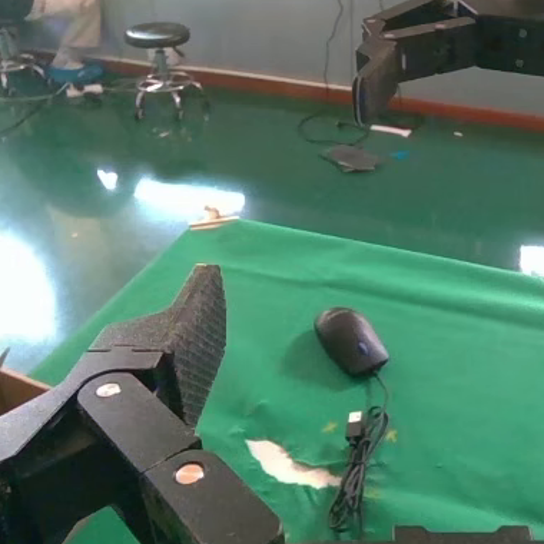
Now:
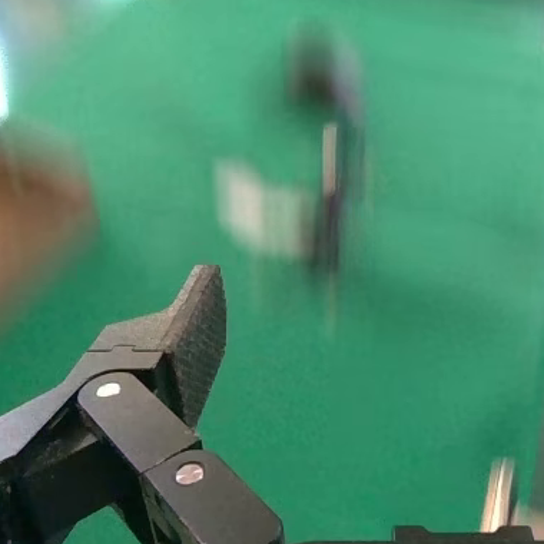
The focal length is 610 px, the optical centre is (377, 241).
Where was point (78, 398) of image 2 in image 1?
on the gripper
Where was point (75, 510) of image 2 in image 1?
on the gripper
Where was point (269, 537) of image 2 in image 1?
on the gripper
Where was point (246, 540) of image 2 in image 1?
on the gripper
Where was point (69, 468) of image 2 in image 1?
on the gripper
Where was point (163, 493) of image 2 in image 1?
on the gripper
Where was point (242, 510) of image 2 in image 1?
on the gripper
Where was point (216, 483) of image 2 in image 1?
on the gripper
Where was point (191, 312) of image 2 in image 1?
on the gripper
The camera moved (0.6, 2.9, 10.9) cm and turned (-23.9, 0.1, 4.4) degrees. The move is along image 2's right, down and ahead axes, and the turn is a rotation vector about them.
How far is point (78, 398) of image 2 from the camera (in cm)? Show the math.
Match in image 1: it moves with the camera, so can't triangulate
Depth by eye ≈ 10.3 cm
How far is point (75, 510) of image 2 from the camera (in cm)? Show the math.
Match in image 1: it moves with the camera, so can't triangulate
Depth by eye ≈ 10.3 cm
